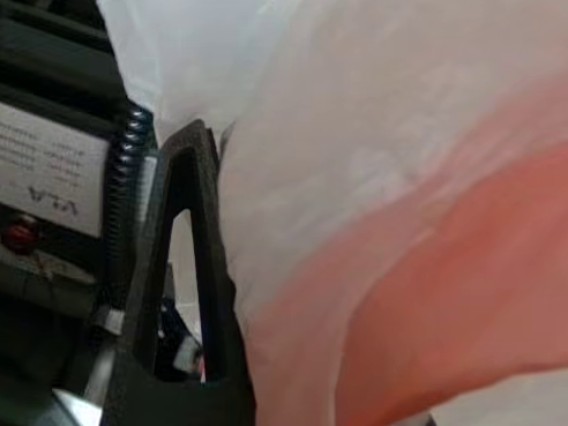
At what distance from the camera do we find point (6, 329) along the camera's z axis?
0.371m

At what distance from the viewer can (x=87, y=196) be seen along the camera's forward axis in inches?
16.24

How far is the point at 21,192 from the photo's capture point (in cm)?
41.8

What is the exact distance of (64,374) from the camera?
363mm

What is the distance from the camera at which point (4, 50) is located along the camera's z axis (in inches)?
15.26
